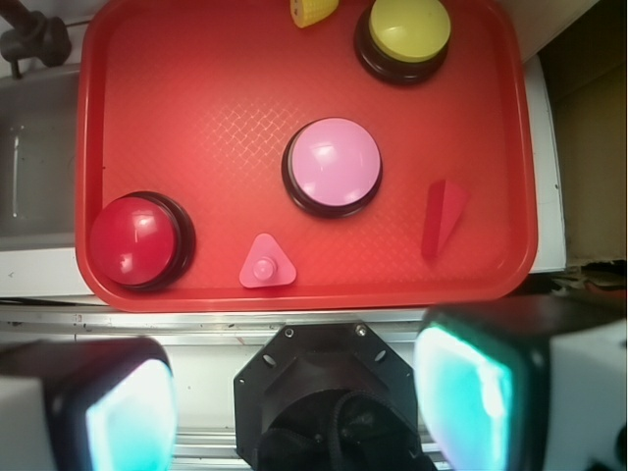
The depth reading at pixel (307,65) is 30.1 cm.
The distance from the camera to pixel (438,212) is 27.9 cm.
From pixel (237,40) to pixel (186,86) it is 6.6 cm.
